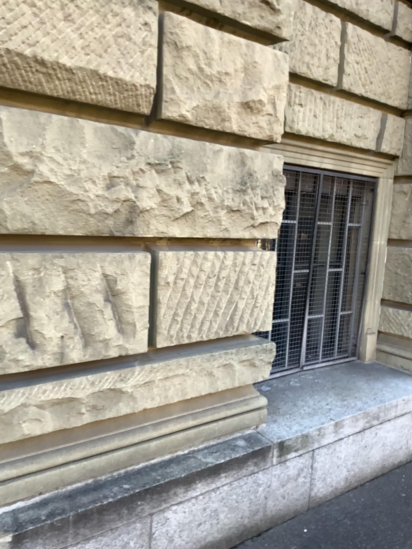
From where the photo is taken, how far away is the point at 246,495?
2340 millimetres

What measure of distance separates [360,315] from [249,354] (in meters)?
1.84

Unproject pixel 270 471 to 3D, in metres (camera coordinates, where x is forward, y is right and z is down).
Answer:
(2.41, 0.35, 1.09)

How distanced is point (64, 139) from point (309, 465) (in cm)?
219

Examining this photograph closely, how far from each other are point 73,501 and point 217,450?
0.74 meters

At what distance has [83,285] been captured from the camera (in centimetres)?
179

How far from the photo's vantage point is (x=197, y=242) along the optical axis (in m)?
2.17

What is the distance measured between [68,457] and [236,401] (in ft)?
3.02

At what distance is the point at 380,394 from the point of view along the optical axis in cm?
309

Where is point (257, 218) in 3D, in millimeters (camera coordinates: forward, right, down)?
(2303, 267, -254)

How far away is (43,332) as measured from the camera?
1707mm

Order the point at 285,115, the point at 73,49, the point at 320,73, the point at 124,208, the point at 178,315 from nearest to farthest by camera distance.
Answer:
1. the point at 73,49
2. the point at 124,208
3. the point at 178,315
4. the point at 285,115
5. the point at 320,73

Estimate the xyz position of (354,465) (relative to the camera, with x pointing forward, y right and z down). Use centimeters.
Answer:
(291, 96, 127)

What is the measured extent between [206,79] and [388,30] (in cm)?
216

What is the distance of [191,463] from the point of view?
2.13 m

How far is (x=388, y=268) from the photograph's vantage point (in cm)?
375

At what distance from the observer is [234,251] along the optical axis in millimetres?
2275

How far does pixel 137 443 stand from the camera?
2.08m

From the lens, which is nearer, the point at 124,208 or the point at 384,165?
the point at 124,208

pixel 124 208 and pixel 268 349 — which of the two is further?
pixel 268 349

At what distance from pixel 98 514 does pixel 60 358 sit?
664 mm

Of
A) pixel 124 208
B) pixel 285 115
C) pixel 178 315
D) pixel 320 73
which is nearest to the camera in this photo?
pixel 124 208

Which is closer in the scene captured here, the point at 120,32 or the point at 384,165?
the point at 120,32
